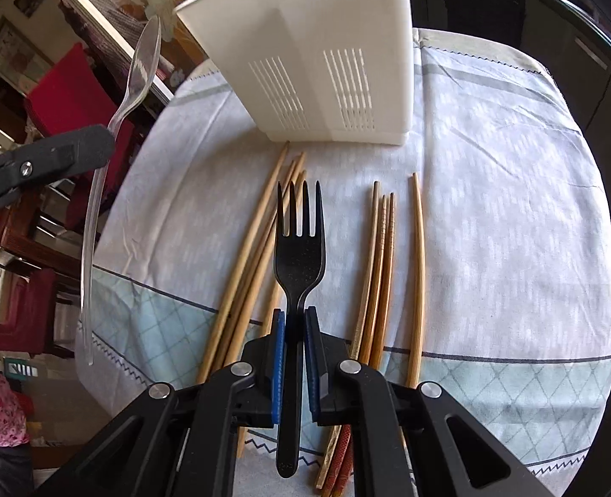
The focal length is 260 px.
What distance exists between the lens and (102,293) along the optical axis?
0.255 metres

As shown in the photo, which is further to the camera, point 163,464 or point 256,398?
point 256,398

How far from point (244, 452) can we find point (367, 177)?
24.4 centimetres

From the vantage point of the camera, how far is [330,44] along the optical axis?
0.420 ft

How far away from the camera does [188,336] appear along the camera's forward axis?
0.203 metres

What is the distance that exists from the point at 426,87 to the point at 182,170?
29.6 centimetres

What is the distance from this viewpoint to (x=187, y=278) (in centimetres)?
22.3

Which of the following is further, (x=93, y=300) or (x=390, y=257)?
(x=93, y=300)

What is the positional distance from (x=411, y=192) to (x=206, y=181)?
0.202 m

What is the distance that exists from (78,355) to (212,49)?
1.297 feet

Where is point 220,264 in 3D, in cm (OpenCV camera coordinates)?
(-7.4, 1.3, 21.9)

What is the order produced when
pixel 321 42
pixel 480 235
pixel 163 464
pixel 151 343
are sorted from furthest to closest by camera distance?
pixel 151 343, pixel 480 235, pixel 321 42, pixel 163 464

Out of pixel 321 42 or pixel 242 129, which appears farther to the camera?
pixel 242 129

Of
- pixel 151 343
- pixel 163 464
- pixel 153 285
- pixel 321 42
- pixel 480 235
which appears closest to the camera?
pixel 163 464

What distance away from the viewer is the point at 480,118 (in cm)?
19.6

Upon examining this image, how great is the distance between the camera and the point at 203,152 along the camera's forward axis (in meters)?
0.279

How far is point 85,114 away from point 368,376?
114.1cm

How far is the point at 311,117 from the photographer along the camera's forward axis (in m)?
0.205

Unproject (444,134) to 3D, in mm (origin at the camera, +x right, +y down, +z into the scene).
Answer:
(129, -104, 201)

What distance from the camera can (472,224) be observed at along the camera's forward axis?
0.170 meters

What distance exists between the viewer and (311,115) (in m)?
0.202

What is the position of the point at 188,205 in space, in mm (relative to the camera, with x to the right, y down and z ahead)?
(-123, -46, 255)

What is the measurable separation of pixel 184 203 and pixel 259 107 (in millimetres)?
129
